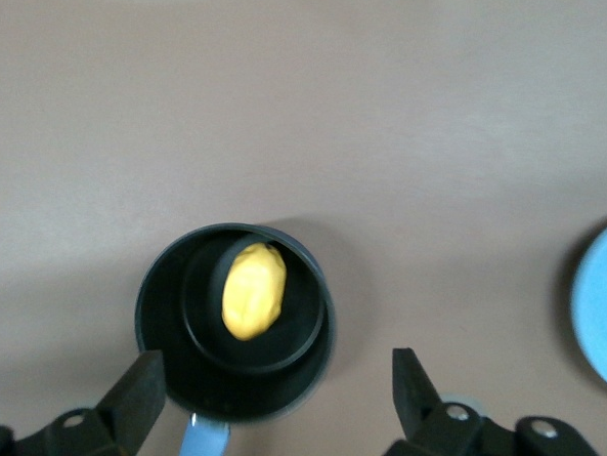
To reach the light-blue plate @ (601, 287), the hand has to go right.
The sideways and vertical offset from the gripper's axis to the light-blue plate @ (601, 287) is 11.8 inches to the right and 1.5 inches down.
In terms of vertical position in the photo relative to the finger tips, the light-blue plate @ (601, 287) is further up.
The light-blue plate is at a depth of 14.9 inches.
